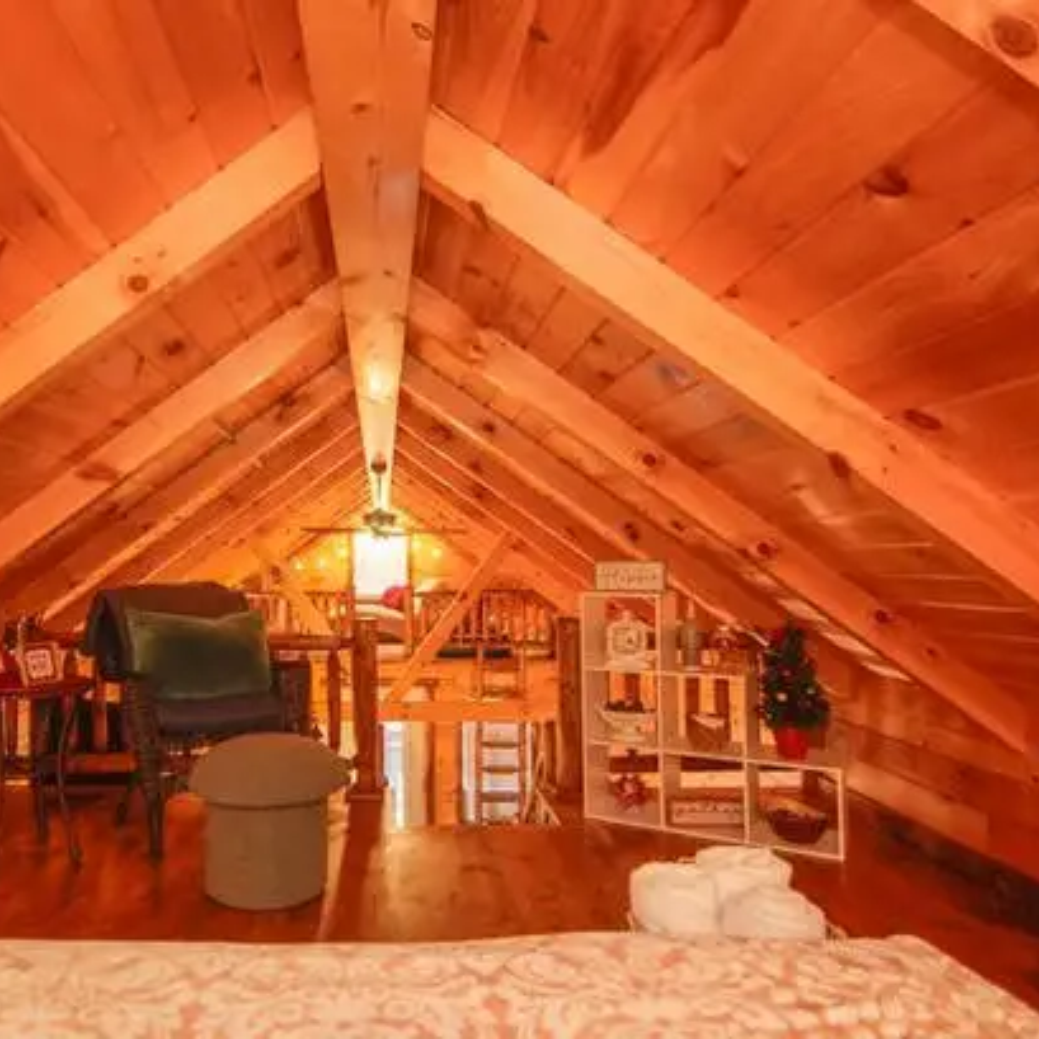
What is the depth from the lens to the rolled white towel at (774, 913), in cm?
170.9
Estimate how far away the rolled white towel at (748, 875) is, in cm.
182.4
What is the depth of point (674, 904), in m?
1.82
